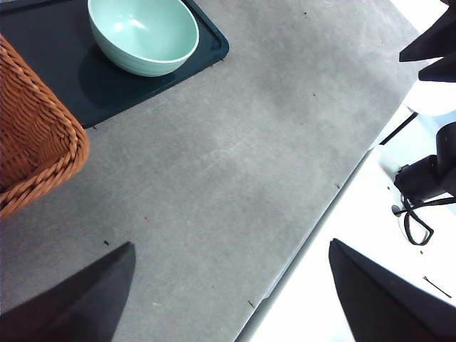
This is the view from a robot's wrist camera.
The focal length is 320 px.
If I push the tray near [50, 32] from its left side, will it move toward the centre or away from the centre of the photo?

toward the centre

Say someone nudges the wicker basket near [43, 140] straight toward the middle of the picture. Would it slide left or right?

right

